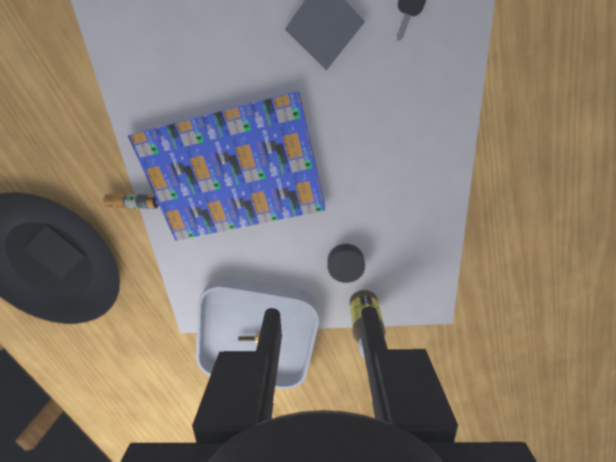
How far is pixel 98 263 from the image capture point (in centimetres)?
46.2

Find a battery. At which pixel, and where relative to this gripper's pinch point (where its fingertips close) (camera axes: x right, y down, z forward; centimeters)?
(131,201), offset (-23.1, -7.9, 26.4)

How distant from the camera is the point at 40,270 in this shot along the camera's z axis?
480 millimetres

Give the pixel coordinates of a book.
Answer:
(232, 168)

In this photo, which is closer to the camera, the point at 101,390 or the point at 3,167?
the point at 3,167

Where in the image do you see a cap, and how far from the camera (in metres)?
(346, 263), 0.431 metres

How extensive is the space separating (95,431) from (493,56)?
0.913 metres

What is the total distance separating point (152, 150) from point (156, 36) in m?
0.122

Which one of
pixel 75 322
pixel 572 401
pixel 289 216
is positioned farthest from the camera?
pixel 572 401

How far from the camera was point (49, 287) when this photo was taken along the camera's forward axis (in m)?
0.493

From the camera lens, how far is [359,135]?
1.246 feet

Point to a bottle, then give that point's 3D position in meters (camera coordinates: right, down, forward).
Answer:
(356, 306), at (0.067, 0.105, 0.446)

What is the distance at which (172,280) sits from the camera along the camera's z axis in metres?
0.481

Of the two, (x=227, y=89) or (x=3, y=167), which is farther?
(x=3, y=167)

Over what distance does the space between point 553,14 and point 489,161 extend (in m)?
0.150

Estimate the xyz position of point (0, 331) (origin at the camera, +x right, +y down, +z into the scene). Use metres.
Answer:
(-0.519, 0.170, 0.543)

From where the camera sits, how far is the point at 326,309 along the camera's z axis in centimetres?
49.1

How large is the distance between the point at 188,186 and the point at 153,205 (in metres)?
0.054

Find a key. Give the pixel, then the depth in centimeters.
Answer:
(408, 12), 32.4 centimeters

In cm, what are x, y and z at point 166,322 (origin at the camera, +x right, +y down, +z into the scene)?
(-22.8, 14.6, 51.7)

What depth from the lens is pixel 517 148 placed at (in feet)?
1.239

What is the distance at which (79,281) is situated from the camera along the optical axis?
485 millimetres

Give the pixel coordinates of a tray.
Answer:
(245, 320)
